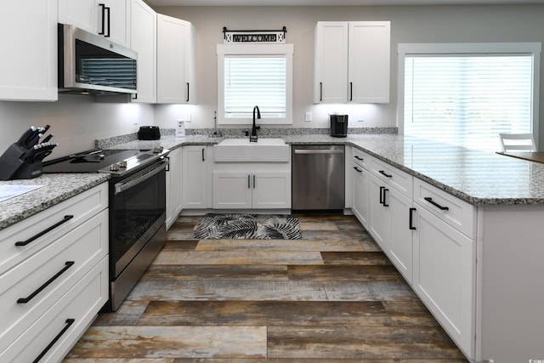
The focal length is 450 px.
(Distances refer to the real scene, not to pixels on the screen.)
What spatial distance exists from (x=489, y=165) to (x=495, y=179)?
581 mm

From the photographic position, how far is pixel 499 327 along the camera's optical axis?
5.86 ft

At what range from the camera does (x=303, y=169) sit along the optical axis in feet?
16.0

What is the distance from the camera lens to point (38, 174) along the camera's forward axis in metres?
2.22

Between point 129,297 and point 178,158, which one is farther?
point 178,158

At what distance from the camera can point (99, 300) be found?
2.35 m

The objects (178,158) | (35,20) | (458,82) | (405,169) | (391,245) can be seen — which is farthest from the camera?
(458,82)

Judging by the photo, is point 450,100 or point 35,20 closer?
point 35,20

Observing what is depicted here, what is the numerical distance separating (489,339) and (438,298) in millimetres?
417

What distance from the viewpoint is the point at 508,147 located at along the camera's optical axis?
15.5 ft

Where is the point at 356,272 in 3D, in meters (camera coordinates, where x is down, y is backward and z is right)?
(0.64, -3.17, 0.60)

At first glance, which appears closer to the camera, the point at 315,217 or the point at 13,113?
the point at 13,113

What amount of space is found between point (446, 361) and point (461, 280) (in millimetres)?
400

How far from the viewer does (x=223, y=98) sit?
17.7 feet

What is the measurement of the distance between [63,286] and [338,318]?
139 cm

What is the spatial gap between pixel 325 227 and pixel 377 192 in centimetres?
101

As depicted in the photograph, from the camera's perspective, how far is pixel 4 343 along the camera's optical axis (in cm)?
144

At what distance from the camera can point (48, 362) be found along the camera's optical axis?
177 centimetres

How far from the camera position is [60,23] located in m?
2.41

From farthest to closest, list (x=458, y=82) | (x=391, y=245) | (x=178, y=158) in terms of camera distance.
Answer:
(x=458, y=82), (x=178, y=158), (x=391, y=245)

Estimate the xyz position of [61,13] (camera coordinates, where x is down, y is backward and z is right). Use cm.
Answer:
(-91, -243, -113)

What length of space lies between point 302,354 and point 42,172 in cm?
158

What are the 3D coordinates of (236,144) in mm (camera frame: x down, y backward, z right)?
(-389, -4793, -375)
